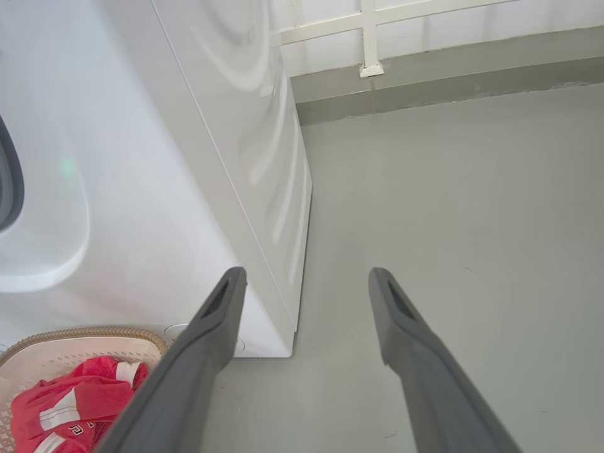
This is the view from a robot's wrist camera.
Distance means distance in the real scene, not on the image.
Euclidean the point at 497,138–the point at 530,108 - 7 in
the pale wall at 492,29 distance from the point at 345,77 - 19 in
